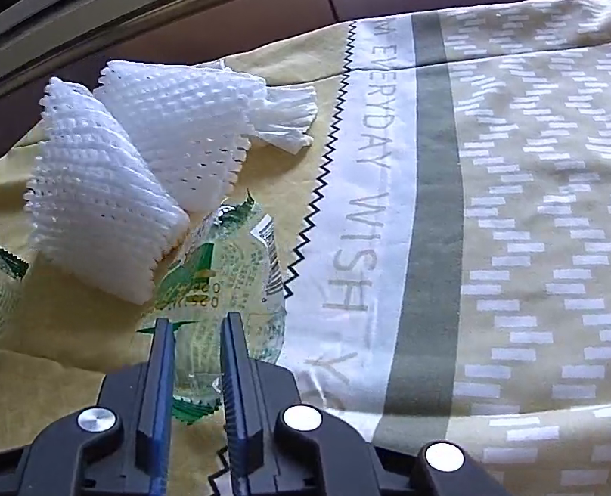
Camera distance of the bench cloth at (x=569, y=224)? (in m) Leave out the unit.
0.175
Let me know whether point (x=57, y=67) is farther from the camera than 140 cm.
Nope.
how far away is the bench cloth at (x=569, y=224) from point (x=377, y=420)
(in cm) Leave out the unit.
11.3
